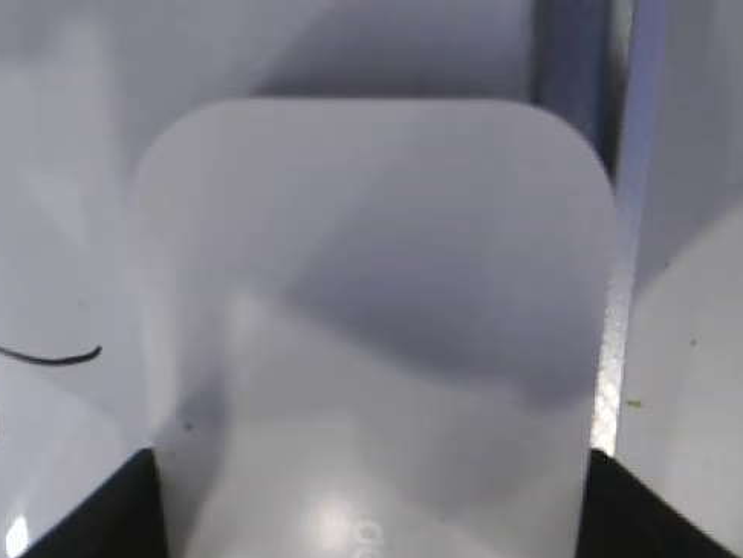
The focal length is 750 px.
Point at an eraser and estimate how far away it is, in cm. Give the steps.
Position in the image: (372, 384)
Edge pixels: (164, 416), (589, 416)
Apparent size = 589 - 164 = 425 px
Physical size ≈ 5.9 cm
Depth = focal length · physical size / apparent size = 750 · 5.9 / 425 = 10.4 cm
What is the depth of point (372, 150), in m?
0.091
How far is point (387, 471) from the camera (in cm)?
10.6
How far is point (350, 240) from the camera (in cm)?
9.5
